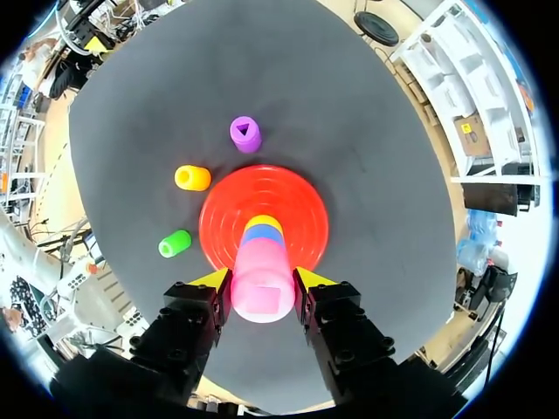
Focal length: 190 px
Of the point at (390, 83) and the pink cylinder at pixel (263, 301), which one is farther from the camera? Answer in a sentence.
I'd go with the point at (390, 83).
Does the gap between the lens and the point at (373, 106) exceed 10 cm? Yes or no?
Yes.
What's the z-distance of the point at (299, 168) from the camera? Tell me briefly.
About 24.0 cm from the camera.
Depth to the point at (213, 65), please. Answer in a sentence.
It's about 22.7 cm away.
